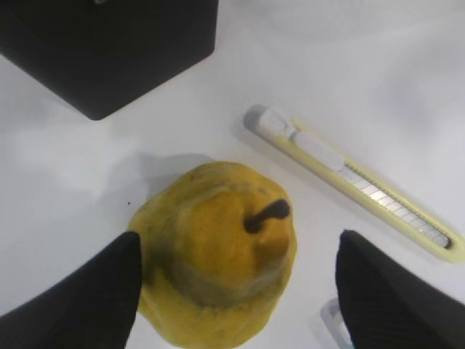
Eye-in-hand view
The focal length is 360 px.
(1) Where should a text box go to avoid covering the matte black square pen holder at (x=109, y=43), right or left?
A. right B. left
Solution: A
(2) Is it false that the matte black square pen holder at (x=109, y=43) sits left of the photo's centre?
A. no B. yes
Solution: A
